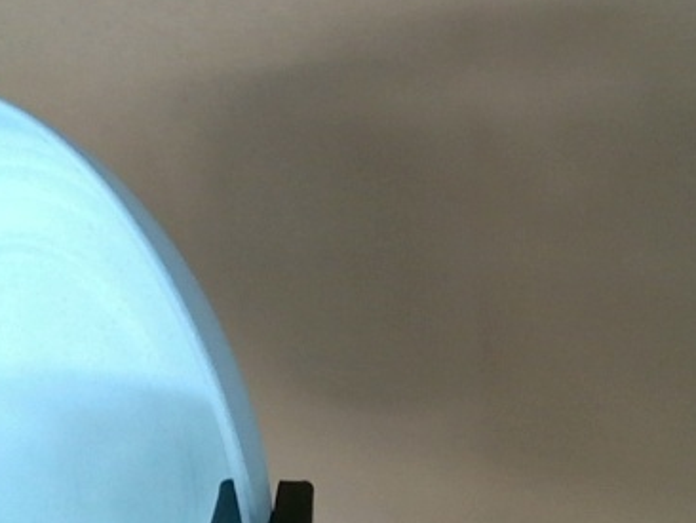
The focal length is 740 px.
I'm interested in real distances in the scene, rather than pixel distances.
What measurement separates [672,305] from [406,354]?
156 mm

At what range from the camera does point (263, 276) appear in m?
0.49

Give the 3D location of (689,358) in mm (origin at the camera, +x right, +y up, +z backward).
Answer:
(173, -49, -382)

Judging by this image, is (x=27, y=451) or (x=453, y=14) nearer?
(x=27, y=451)

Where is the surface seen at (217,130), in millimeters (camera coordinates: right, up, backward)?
(-82, 83, -459)

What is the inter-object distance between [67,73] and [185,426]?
39.0 centimetres

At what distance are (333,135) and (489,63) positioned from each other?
100mm

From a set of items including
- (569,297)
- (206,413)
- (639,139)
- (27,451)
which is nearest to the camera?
(206,413)

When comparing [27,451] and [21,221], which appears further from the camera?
[27,451]

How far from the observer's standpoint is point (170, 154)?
48.3 centimetres

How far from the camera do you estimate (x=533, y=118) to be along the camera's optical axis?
1.222 feet

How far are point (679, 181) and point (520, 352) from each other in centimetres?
12.8

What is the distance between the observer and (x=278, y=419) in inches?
20.78

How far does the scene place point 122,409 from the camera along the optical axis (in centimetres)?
19.0

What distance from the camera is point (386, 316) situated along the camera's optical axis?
0.46m

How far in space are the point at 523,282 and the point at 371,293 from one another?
95 millimetres

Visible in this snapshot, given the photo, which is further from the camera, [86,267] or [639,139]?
[639,139]

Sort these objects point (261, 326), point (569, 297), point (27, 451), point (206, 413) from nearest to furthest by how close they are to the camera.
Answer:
point (206, 413), point (27, 451), point (569, 297), point (261, 326)

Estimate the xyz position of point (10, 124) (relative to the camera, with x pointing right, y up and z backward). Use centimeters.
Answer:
(-7.8, 3.1, -16.4)

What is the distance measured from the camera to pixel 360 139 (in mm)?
420

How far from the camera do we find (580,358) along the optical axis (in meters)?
0.41

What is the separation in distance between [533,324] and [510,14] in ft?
0.54

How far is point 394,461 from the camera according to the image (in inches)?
19.46
